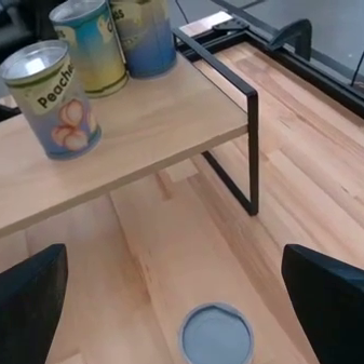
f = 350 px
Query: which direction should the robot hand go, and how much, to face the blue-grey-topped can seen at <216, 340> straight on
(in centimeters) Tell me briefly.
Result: Move the gripper 5.0 centimeters right and 17.0 centimeters down.
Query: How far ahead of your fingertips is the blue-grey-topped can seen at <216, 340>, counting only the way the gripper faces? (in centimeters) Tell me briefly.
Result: Looks like 14.6 centimeters.
